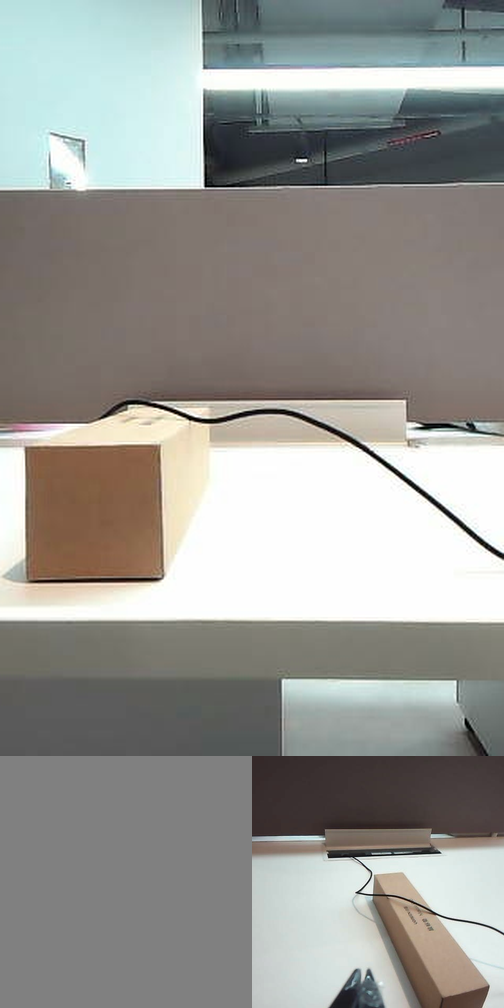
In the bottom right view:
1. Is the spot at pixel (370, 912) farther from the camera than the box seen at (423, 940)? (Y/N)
Y.
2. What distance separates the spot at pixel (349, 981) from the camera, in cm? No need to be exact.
35 cm or so.
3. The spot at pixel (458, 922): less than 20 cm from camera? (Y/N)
N.
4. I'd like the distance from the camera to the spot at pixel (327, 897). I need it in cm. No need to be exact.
Approximately 53 cm.
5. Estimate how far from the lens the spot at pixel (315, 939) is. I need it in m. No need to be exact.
Around 0.42 m.
